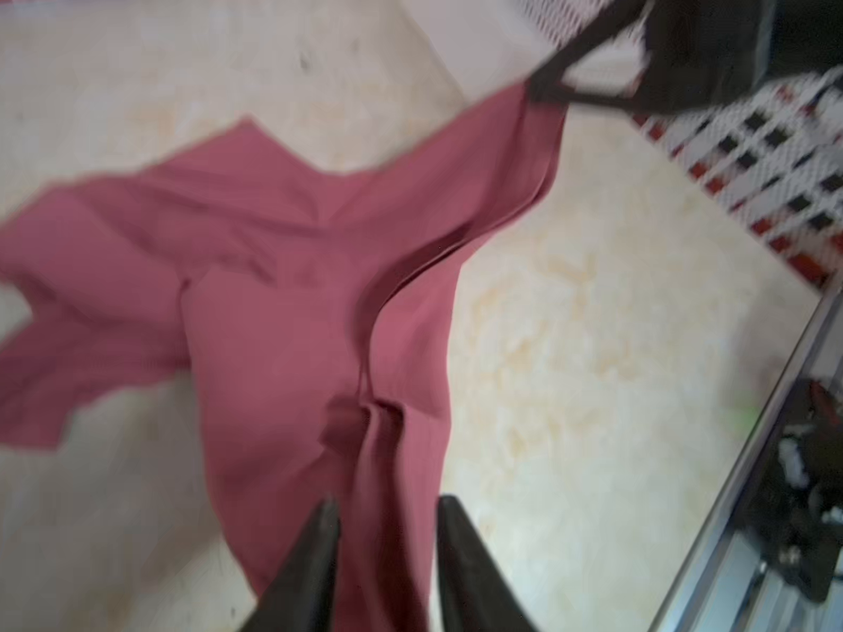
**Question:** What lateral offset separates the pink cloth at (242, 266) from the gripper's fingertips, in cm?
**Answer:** 10.5 cm left.

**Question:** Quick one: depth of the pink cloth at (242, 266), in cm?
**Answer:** 27.0 cm.

